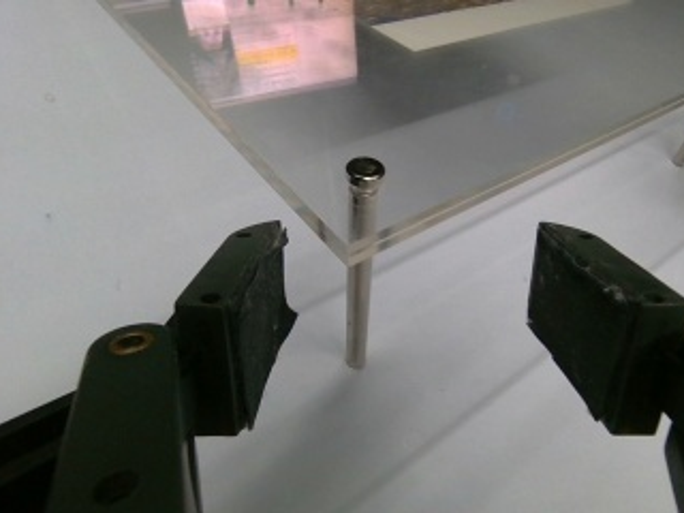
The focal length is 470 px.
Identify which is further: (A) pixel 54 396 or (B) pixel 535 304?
(A) pixel 54 396

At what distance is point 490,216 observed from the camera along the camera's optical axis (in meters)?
0.19

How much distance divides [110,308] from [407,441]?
0.308 ft

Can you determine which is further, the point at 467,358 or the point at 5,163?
the point at 5,163

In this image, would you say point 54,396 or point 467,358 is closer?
point 54,396

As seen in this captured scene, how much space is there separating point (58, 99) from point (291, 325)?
13.8 cm

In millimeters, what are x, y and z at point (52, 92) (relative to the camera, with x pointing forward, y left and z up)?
(191, 114, 64)

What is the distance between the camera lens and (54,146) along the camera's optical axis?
6.88 inches

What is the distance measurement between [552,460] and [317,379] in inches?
2.86

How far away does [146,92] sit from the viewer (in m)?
0.20

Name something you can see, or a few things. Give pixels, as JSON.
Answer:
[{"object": "metal pins", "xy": [360, 266]}]

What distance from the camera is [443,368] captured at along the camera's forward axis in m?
0.14

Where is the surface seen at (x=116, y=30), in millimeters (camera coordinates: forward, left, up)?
(223, 104, 105)

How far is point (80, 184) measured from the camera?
0.545 feet

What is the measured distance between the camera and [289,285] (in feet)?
0.51

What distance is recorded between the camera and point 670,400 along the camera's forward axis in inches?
2.76

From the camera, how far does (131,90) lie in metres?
0.20

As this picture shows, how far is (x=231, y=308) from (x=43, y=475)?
0.03 meters
